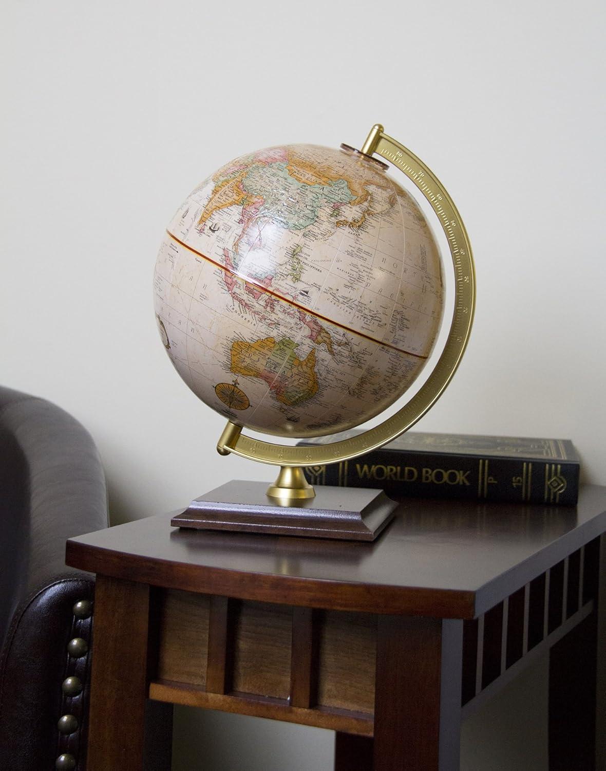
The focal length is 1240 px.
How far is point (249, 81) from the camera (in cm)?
187.3
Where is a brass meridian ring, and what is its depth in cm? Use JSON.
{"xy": [446, 357], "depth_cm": 129.7}
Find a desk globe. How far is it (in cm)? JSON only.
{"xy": [308, 318], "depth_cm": 117.3}
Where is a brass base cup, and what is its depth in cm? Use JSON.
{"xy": [290, 485], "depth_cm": 129.8}
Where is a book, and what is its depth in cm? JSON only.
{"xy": [459, 469], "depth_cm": 144.9}
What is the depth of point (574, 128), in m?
1.65
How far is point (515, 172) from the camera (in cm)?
169.1
